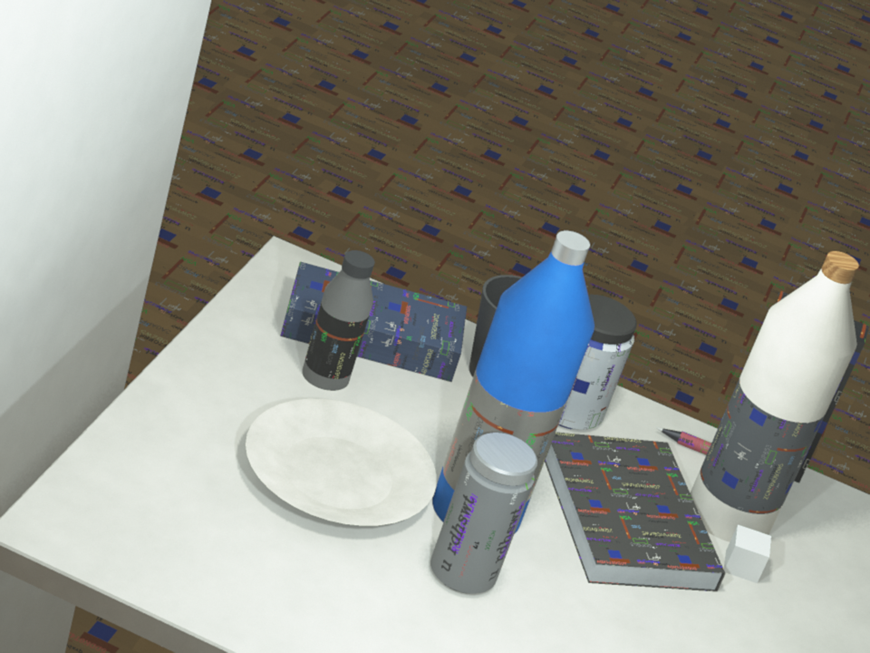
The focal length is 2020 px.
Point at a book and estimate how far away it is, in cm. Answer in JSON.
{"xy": [632, 513], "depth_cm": 193.8}
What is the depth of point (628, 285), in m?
4.241
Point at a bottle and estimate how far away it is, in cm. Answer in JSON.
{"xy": [526, 363], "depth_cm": 177.3}
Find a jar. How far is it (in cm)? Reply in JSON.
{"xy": [484, 512], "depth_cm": 175.8}
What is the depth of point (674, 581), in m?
1.898
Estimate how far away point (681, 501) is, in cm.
197.5
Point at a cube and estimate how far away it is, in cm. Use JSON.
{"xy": [747, 553], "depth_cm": 192.6}
